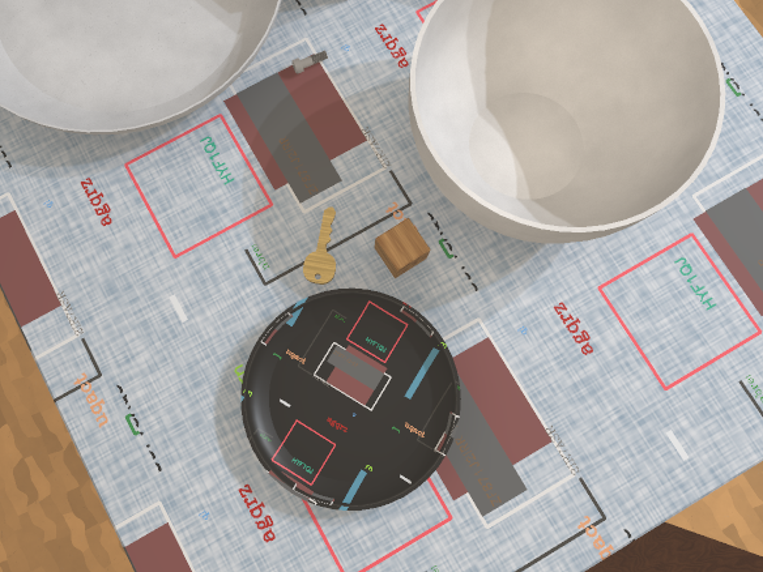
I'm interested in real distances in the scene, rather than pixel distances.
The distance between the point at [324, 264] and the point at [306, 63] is 14.0 cm.
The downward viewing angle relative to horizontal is 78 degrees.
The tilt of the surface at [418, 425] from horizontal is 0 degrees.
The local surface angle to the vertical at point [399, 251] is 90 degrees.
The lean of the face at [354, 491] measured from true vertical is 63 degrees.
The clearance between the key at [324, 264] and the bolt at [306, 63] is 9.7 cm.
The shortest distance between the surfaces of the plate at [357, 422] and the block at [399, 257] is 1.4 cm.
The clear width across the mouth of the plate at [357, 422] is 12.7 cm.
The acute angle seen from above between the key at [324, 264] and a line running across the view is 80 degrees.
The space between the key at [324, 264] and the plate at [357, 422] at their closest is 1.1 cm.
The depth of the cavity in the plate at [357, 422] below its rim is 1.2 cm.
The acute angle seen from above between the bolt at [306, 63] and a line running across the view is 24 degrees.
